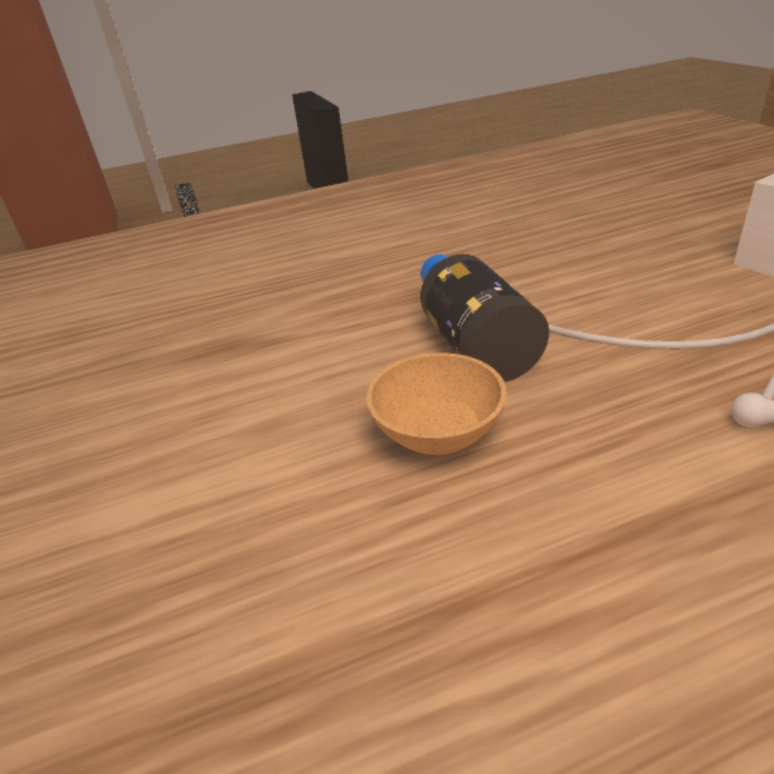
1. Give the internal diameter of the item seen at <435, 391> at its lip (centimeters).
8
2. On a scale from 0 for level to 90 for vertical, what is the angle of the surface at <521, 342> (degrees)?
90
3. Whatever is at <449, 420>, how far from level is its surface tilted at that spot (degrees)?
0
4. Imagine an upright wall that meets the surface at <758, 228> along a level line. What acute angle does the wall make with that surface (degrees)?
0
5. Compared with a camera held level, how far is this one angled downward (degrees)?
36
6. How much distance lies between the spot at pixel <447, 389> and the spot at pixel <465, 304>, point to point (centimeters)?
6
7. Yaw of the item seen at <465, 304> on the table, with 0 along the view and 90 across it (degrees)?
14
